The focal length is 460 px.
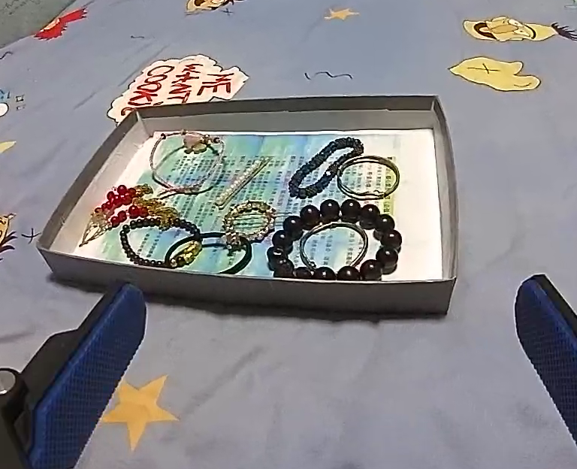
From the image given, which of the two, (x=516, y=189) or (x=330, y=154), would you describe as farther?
(x=330, y=154)

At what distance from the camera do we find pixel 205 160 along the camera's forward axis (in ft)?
1.346

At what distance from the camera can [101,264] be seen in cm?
29.8

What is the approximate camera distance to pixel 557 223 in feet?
0.953

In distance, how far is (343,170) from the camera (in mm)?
370

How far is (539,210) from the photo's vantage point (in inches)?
11.91

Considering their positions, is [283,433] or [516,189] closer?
[283,433]

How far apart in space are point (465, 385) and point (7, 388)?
0.219 meters

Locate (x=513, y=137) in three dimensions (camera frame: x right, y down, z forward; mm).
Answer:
(196, -80, 363)

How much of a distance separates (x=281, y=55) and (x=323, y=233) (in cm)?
30.5

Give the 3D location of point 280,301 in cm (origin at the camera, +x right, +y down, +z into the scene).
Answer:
(-0.5, 4.1, 28.0)

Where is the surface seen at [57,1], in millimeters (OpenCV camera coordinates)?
(-498, -461, 790)

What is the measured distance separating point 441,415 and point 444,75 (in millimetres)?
360

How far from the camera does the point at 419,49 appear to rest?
500 millimetres

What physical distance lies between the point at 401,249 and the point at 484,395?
118 mm

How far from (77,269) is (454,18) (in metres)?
0.554

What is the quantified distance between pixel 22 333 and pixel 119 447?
0.119 meters

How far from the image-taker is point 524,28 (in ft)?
1.677

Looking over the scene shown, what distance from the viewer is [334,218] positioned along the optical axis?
0.332 m

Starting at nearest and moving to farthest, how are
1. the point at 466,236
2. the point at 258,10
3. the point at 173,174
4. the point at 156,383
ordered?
the point at 156,383
the point at 466,236
the point at 173,174
the point at 258,10

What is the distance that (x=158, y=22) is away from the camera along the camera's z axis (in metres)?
0.685

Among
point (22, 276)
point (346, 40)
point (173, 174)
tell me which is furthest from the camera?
point (346, 40)

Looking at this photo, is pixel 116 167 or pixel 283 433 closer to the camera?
pixel 283 433
